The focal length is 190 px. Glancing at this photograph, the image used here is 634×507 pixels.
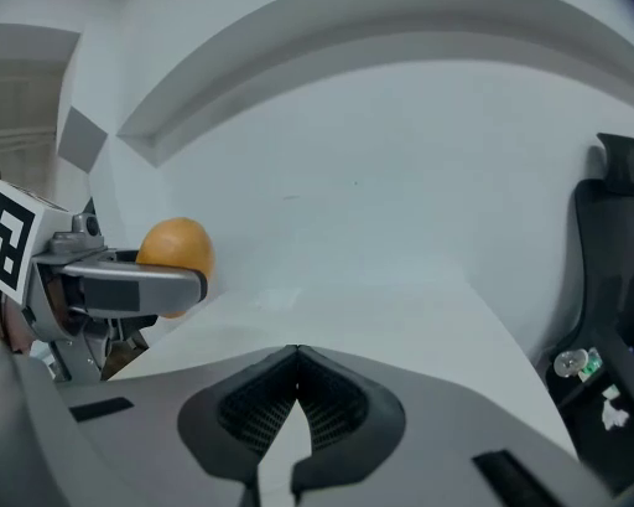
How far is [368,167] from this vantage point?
417mm

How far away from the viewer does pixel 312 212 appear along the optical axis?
1.597 ft

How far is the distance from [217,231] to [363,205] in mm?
479

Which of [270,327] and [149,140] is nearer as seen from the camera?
[270,327]

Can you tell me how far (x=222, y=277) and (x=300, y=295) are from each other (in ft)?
1.077

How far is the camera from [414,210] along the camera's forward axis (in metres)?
0.422

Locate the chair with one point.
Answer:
[625,308]

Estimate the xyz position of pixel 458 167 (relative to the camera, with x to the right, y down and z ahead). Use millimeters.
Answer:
(335, -198, 362)

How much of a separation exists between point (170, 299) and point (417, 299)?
1.539ft

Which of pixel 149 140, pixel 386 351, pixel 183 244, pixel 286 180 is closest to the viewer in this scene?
pixel 183 244

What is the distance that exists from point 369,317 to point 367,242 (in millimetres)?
189

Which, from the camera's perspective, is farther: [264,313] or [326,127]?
[264,313]

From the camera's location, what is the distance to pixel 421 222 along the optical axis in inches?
16.80

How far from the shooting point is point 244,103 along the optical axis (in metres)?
0.425

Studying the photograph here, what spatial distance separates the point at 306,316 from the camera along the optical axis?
44.3 centimetres

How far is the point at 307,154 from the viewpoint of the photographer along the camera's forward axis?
439 mm

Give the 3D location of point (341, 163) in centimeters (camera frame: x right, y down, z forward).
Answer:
(6.1, -22.0, 42.8)

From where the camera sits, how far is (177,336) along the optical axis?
0.407 meters
